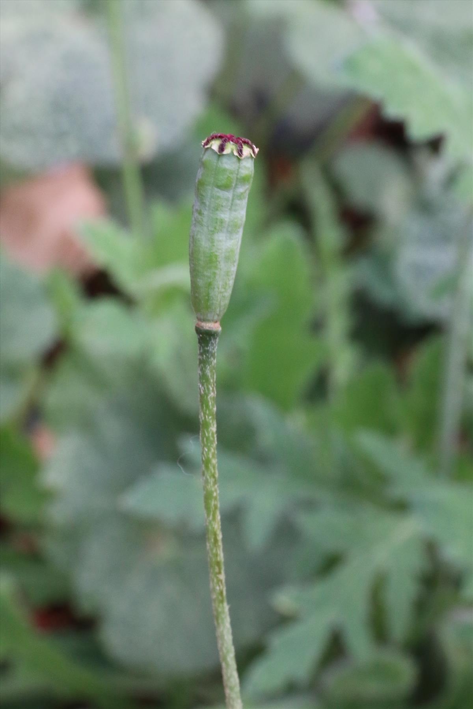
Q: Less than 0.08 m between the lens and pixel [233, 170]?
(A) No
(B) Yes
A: A
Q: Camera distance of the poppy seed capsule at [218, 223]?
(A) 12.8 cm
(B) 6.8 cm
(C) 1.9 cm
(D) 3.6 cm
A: A
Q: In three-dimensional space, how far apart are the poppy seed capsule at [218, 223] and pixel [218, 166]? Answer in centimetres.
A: 0.6 cm
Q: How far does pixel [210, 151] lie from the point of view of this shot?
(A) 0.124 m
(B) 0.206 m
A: A
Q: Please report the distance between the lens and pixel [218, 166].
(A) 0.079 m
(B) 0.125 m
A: B
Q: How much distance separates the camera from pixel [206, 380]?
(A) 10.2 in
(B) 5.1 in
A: B
